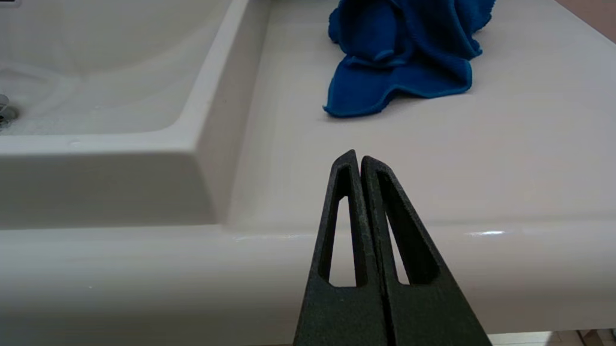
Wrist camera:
The surface at 479,108 is less than 20 inches from camera, true? Reply YES or NO.
YES

The surface at 311,106 is less than 22 inches from camera, true? Reply YES or NO.
YES

The surface at 41,79 is less than 30 inches from camera, true? Reply YES or NO.
YES

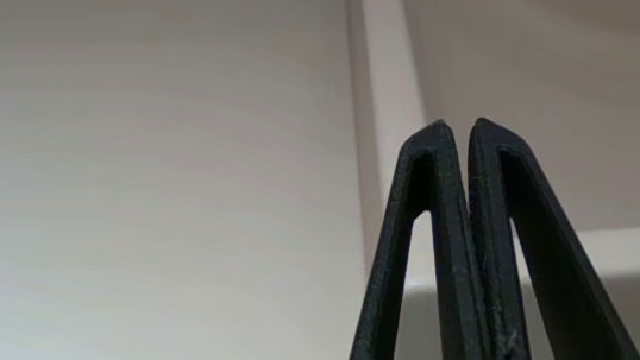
The surface at 110,248 is less than 20 inches from camera, true? Reply YES or NO.
YES

The surface at 625,178 is less than 30 inches from camera, true? Reply YES or NO.
YES

The surface at 576,79 is less than 9.6 inches from camera, true? Reply YES or NO.
NO

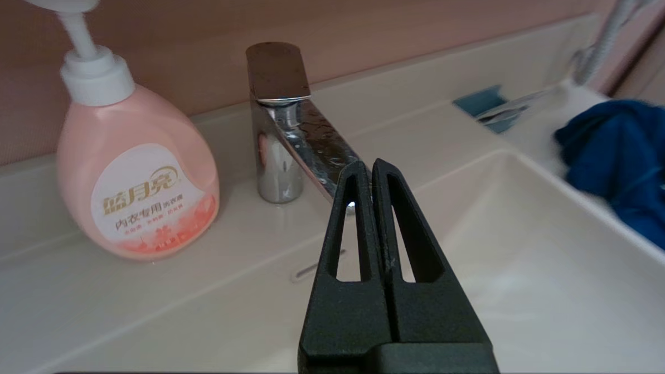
The surface at 44,202 is less than 8 inches from camera, true? Reply YES or NO.
NO

The surface at 563,197 is less than 30 inches from camera, true? Reply YES or NO.
YES

The surface at 394,127 is less than 8.2 inches from camera, true? Reply YES or NO.
NO

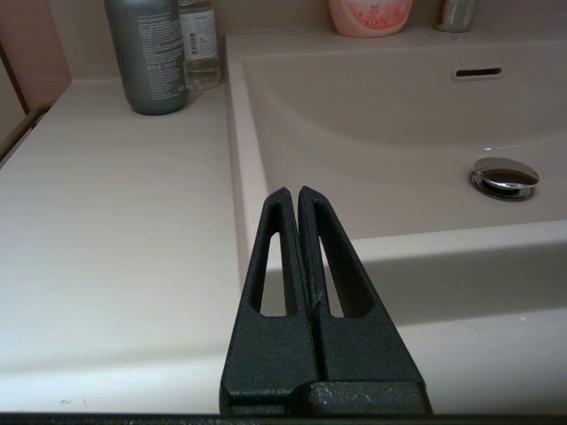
The surface at 20,25 is less than 10 inches from camera, true? Reply YES or NO.
NO

The surface at 80,221 is less than 30 inches from camera, true? Reply YES or NO.
YES

The surface at 374,146 is less than 40 inches from camera, true? Reply YES or NO.
YES

